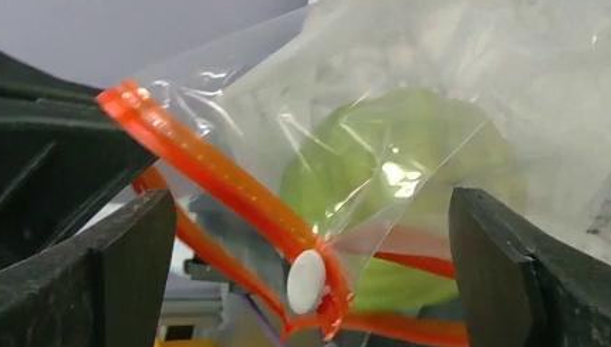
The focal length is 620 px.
Say which is nearer to the lens: the point at (108, 334) or the point at (581, 344).
=> the point at (581, 344)
Camera distance of the point at (461, 283)? [inches]
=> 5.3in
Identify the one closer to the camera: the point at (63, 285) or the point at (270, 195).
=> the point at (63, 285)
